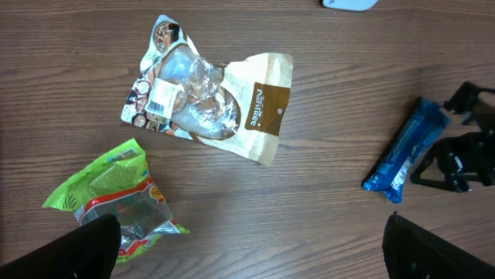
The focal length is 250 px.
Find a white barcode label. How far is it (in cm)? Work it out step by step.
Position in the image: (165, 89)
Opposite edges: (157, 115), (168, 82)
Apparent size = √((168 − 157)² + (115 − 82)²) = 35 px
Actual size ≈ 4.8 cm
Distance from the camera = focal length × actual size ÷ apparent size = 250 × 4.8 ÷ 35 = 34.3 cm
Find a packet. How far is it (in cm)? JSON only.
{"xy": [428, 120], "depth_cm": 41.0}
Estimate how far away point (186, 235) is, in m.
0.37
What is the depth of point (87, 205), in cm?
29.1
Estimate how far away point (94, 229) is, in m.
0.08
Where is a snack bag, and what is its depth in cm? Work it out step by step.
Position in the image: (199, 101)
Opposite edges: (140, 67), (283, 112)
Apparent size = √((283 − 140)² + (112 − 67)²) = 150 px
Actual size ≈ 21.3 cm
Distance from the camera = focal length × actual size ÷ apparent size = 250 × 21.3 ÷ 150 = 35.5 cm
